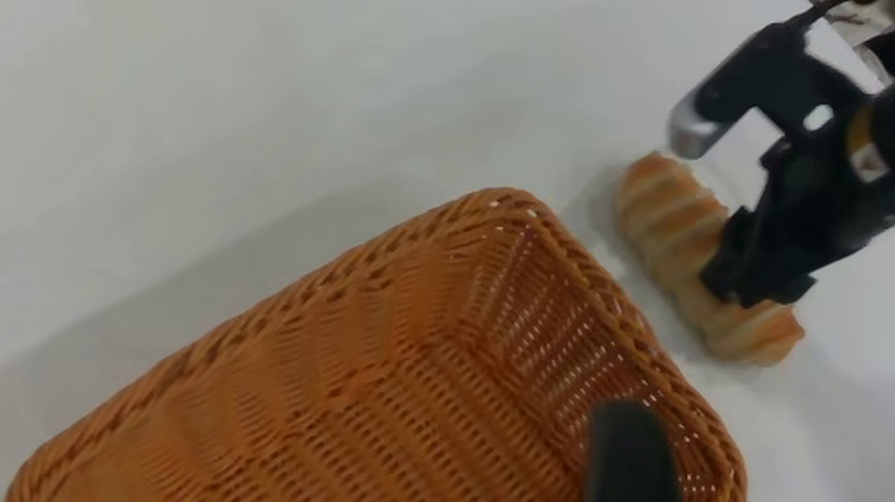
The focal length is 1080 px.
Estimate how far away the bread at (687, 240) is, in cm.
60.5
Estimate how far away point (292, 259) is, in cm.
54.8
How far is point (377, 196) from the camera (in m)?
0.588
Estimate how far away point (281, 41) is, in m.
0.617
